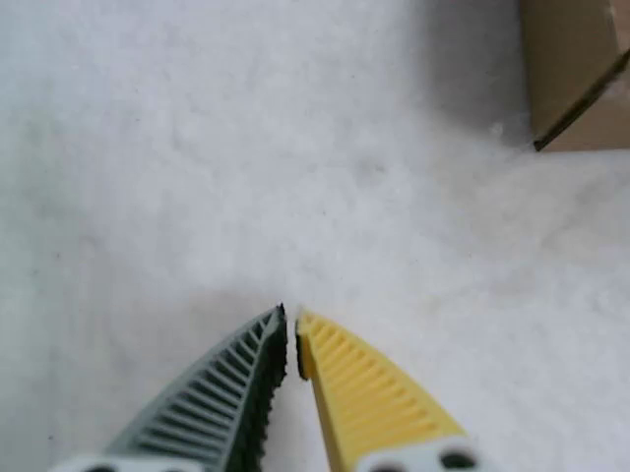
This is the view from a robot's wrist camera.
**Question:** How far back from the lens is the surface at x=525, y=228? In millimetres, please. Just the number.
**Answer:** 154

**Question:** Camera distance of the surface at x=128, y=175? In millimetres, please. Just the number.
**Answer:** 168

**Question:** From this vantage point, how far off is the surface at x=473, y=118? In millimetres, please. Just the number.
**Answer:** 160

